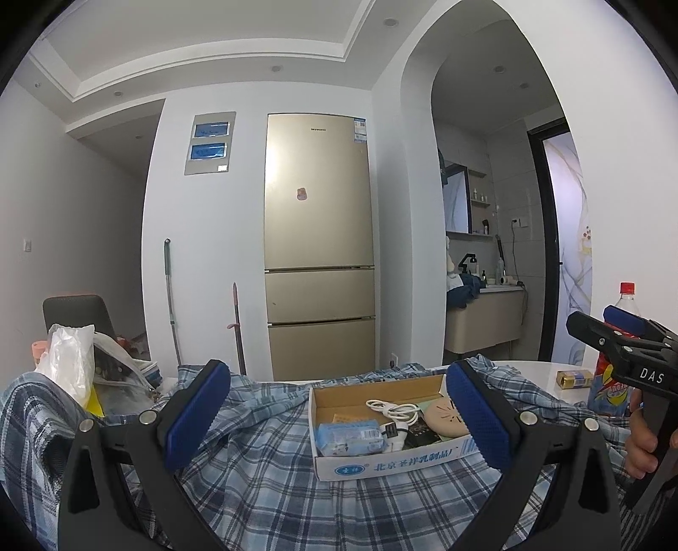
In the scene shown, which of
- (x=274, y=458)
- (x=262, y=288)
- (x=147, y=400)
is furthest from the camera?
(x=262, y=288)

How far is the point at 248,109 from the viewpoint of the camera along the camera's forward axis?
59.19 inches

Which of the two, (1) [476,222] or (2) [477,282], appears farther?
(1) [476,222]

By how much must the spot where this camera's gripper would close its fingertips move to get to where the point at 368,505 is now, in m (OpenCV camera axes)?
(0.030, 0.185, 0.061)

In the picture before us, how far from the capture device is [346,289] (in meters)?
1.23

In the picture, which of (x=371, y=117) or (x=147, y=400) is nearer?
(x=147, y=400)

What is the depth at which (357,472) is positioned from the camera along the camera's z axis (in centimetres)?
22.7

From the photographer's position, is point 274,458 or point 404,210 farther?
point 404,210

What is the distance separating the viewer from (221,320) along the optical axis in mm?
1563

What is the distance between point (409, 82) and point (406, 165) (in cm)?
62.7

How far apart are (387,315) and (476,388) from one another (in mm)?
1694

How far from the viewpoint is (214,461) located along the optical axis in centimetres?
23.7

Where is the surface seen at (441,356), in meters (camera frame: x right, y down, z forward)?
(0.634, 0.434, 1.484)

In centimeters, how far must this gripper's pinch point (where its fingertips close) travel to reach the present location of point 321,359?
114.2

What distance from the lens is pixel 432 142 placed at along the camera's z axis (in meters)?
1.38

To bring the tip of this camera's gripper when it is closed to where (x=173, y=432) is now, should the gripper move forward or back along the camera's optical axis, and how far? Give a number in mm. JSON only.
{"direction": "back", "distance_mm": 71}

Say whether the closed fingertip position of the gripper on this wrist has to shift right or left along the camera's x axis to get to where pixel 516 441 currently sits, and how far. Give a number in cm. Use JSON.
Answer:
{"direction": "right", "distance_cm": 5.4}

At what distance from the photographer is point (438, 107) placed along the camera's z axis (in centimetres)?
167.8

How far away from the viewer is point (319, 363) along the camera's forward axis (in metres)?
1.22

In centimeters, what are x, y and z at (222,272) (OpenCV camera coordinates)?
(-74.4, -8.8, 155.0)

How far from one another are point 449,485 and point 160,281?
1.83m

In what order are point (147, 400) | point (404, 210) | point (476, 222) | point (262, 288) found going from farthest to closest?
point (476, 222)
point (262, 288)
point (404, 210)
point (147, 400)

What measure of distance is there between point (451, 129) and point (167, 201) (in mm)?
2404

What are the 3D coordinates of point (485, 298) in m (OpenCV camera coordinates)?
(0.940, 0.081, 1.488)

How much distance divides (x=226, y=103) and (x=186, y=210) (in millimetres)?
880

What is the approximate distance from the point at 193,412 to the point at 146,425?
1.9 cm

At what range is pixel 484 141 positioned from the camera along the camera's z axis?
1993 mm
